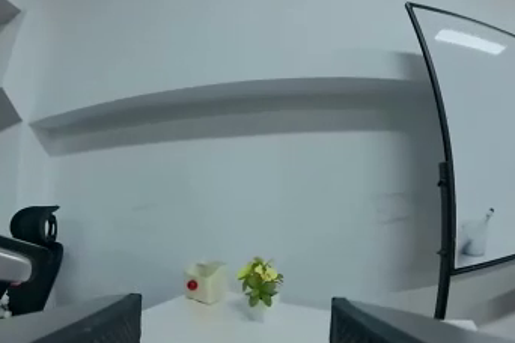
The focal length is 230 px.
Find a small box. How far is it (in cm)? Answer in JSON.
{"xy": [207, 285], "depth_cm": 65.5}
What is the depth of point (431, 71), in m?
0.577
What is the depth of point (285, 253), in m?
0.907
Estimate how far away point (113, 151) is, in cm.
105.2
